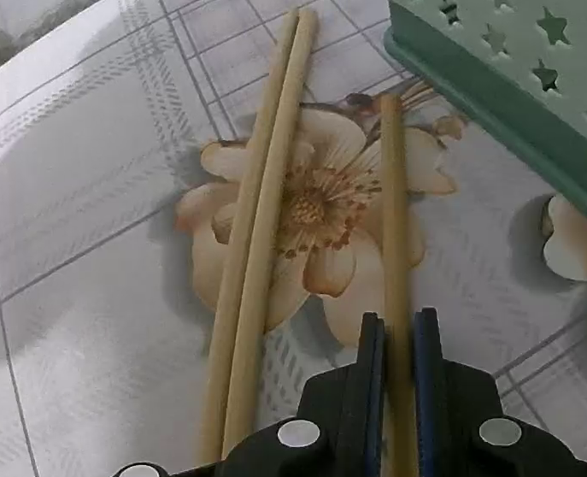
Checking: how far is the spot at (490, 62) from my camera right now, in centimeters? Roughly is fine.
about 14 centimeters
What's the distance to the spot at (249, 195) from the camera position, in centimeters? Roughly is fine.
about 17 centimeters
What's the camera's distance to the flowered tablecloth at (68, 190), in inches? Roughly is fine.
about 8 inches
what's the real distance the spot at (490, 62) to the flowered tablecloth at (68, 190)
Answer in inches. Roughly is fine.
about 7 inches
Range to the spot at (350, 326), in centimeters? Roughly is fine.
about 15 centimeters
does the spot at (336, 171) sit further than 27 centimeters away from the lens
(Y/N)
N
